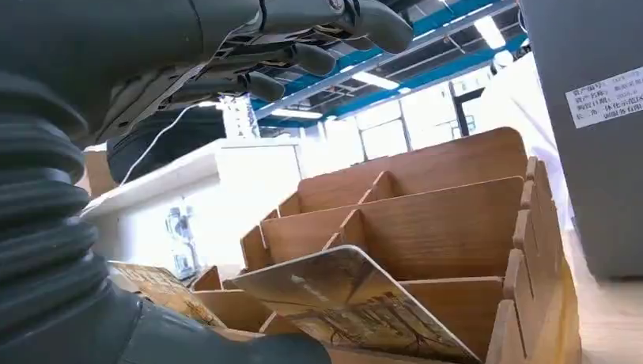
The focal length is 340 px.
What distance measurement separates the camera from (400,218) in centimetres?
21.5

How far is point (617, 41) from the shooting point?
0.23 meters

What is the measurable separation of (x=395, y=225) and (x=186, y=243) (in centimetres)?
82.1

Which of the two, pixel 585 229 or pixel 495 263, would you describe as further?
pixel 585 229

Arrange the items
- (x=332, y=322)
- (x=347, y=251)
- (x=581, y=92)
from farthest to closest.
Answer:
(x=581, y=92) → (x=332, y=322) → (x=347, y=251)

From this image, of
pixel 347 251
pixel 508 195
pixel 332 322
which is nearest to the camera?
pixel 347 251

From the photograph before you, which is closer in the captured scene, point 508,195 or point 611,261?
point 508,195

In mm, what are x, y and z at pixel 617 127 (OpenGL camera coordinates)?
(219, 40, -244)

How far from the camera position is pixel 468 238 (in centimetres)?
19.6

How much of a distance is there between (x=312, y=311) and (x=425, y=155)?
0.556 ft

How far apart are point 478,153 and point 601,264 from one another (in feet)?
0.52

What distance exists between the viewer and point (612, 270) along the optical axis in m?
0.27

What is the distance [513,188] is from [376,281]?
127 millimetres

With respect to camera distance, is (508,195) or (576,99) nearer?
(508,195)

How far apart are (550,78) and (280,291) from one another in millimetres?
268

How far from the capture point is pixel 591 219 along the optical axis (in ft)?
0.87

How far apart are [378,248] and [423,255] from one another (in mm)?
30

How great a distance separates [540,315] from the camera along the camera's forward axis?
129 millimetres

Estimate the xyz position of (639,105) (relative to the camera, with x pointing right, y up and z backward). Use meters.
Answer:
(0.226, 0.054, -0.235)

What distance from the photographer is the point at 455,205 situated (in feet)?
0.64

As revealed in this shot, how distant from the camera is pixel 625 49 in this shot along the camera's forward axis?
9.14 inches

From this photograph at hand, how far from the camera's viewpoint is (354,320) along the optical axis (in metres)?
0.11

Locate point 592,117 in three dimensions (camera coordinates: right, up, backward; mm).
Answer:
(205, 49, -250)
